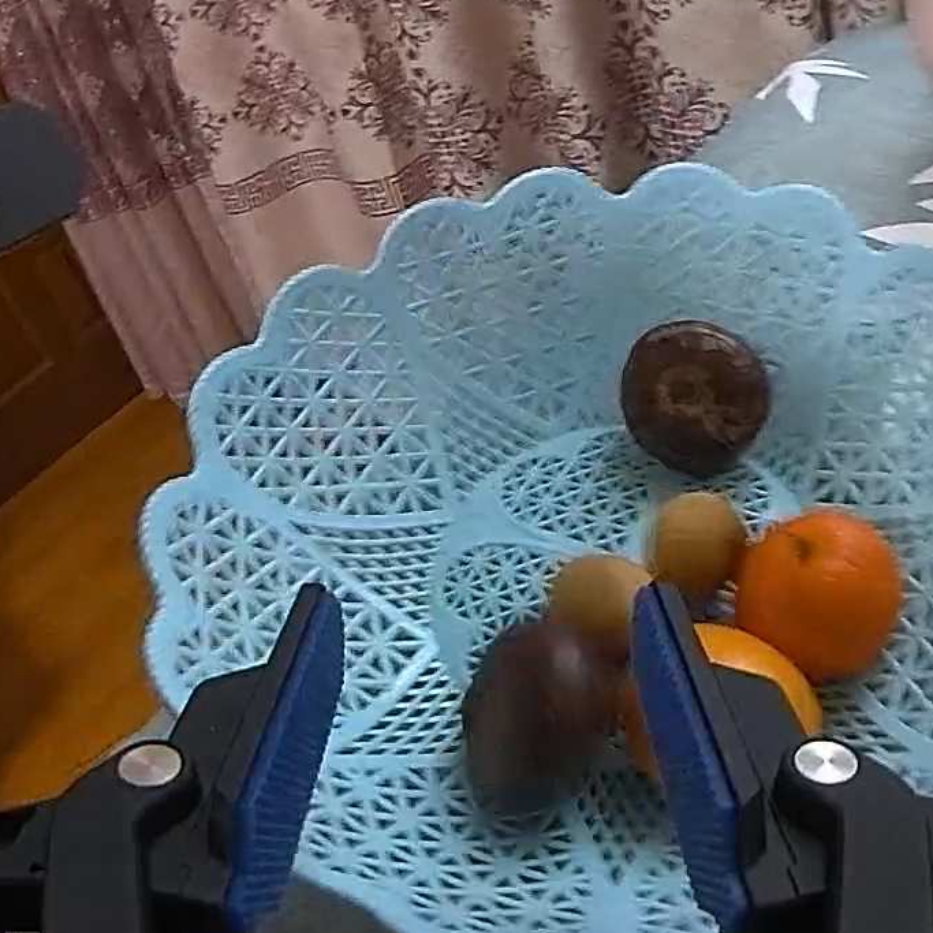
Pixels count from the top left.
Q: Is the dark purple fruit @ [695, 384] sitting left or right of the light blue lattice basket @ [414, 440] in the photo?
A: right
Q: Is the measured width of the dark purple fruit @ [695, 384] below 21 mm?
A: nope
